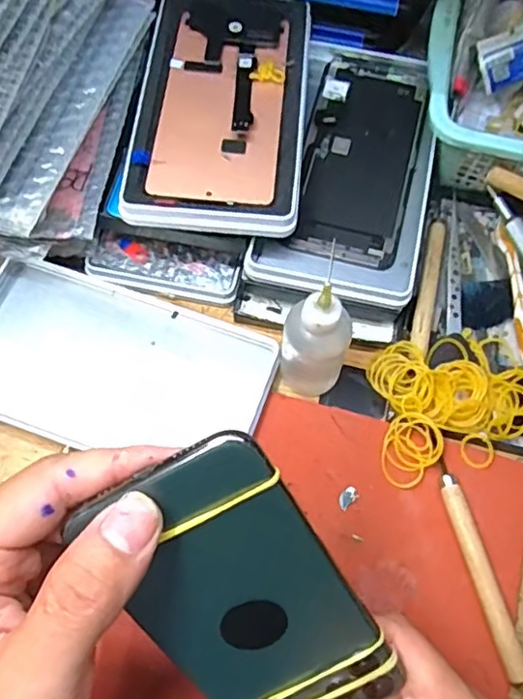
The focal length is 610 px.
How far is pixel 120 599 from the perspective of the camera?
0.573ft

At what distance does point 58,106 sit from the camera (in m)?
0.364

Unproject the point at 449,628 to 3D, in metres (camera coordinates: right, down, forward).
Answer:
(0.098, 0.146, 0.317)

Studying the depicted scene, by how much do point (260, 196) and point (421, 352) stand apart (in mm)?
130

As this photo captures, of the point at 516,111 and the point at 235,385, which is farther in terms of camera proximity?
the point at 516,111

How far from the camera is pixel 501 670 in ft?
1.000

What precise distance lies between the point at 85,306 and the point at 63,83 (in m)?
0.131

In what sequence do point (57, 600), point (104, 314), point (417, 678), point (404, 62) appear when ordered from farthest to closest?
1. point (404, 62)
2. point (104, 314)
3. point (417, 678)
4. point (57, 600)

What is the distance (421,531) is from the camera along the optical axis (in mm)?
336

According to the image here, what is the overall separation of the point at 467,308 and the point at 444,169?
98 millimetres

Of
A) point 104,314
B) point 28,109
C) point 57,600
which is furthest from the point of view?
point 104,314

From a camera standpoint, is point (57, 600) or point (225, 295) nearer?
point (57, 600)

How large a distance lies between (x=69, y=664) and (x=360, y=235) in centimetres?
29.0

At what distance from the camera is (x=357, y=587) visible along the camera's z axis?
323 mm

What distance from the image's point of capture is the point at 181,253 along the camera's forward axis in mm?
392

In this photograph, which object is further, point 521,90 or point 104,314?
point 521,90

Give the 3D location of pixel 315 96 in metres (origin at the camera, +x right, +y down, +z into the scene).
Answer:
(0.036, -0.170, 0.416)

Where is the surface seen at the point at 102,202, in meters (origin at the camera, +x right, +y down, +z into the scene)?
(-0.096, -0.089, 0.373)

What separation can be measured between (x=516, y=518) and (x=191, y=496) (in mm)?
232

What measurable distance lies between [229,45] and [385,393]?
0.239 meters

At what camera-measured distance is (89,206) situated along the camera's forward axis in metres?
0.366

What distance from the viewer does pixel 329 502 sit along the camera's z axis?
0.342 m

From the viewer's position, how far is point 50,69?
35.0cm
